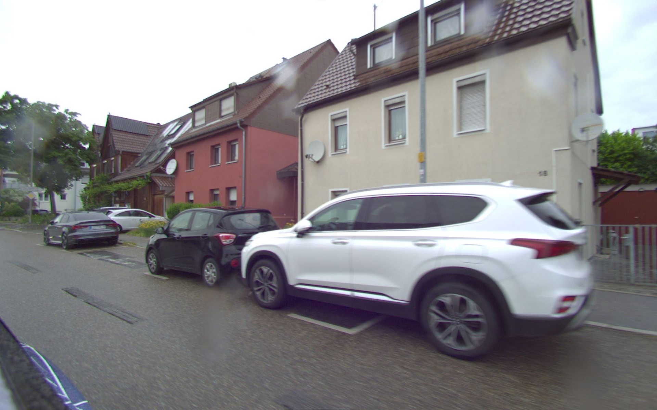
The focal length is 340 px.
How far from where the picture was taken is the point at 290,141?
18.4 metres

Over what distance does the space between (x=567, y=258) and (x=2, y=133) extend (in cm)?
3698

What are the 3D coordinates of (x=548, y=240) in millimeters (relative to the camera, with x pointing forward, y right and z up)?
(2901, 1913, -302)

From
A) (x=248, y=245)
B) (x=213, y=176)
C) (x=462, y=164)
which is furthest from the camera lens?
(x=213, y=176)

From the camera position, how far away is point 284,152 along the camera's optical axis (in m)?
18.1

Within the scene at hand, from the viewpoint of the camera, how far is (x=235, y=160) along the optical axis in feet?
58.9

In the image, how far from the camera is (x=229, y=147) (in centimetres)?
1787

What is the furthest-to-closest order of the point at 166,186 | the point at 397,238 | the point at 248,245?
the point at 166,186
the point at 248,245
the point at 397,238

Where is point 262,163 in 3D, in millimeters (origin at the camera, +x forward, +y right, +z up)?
(17035, -3023, 1983)

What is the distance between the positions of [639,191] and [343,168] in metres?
12.0

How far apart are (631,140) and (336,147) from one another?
16737 millimetres

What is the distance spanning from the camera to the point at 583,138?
302 inches

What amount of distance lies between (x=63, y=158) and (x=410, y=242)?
32682 mm

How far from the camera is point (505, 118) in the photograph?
859cm

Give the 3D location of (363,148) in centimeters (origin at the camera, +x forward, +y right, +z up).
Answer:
(1160, 136, 184)

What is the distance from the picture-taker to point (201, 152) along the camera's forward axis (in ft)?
64.2

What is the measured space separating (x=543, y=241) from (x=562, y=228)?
0.22m

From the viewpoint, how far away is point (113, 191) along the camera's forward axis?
1115 inches

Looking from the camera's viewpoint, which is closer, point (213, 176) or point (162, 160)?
point (213, 176)

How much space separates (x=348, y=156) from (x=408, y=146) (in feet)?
7.67

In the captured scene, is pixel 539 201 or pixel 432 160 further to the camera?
pixel 432 160

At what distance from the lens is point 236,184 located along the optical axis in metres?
16.9

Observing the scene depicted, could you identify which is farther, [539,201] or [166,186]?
[166,186]
